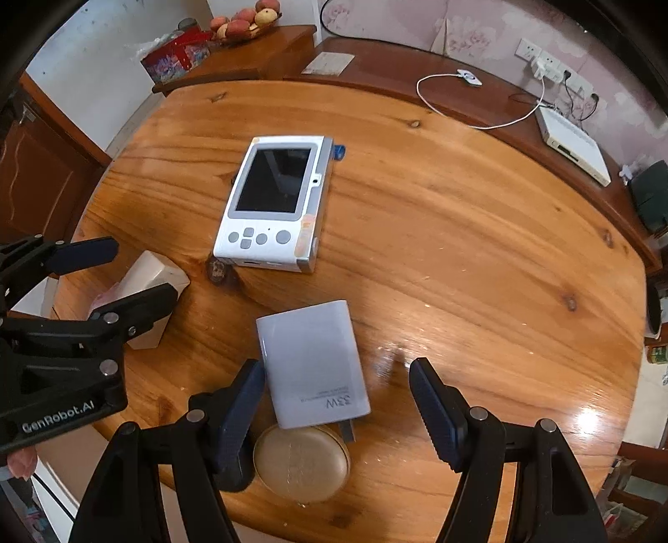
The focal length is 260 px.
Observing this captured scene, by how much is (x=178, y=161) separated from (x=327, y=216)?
0.509 ft

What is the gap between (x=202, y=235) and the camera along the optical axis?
158 millimetres

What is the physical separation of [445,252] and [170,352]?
19.1cm

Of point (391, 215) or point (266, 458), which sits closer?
point (266, 458)

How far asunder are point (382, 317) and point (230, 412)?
0.314 feet

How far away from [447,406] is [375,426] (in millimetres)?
63

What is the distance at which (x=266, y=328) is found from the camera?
0.117 meters

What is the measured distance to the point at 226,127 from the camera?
0.178m

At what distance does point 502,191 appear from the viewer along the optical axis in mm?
156

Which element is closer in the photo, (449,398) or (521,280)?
(449,398)

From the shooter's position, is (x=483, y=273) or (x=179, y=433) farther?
(x=483, y=273)

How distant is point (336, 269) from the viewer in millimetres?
149

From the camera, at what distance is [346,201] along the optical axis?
0.157 metres

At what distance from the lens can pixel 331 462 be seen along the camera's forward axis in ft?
0.371

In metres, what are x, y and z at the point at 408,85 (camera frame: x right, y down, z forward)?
(0.204, -0.615, 0.541)

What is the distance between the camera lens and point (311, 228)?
5.04 inches

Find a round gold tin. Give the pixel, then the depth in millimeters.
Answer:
[301, 465], 112 millimeters

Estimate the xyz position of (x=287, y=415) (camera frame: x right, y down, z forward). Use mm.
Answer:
(-23, 55, 109)
